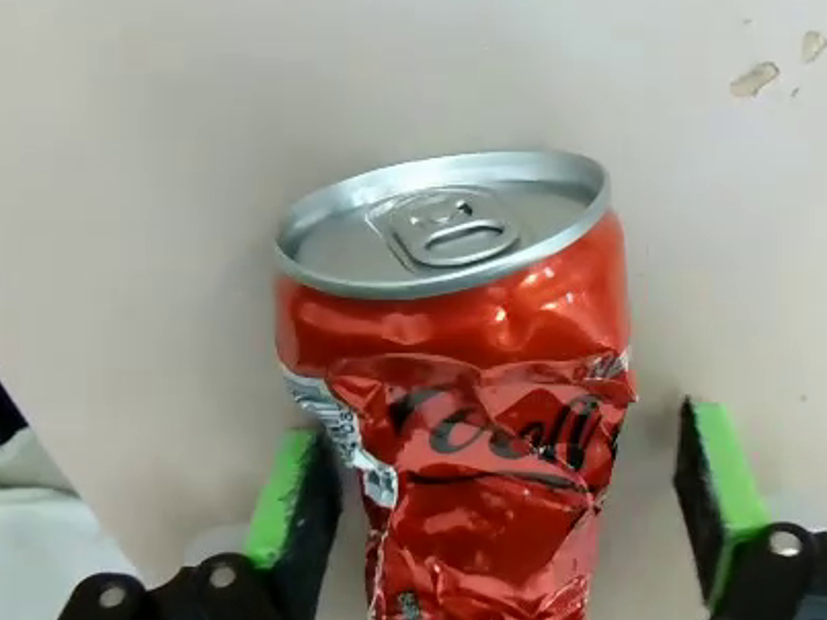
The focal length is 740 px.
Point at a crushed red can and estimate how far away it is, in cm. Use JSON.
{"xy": [456, 364], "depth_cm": 9.2}
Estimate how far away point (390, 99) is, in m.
0.130
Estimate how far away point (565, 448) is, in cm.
9.8
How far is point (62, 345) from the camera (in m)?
0.148
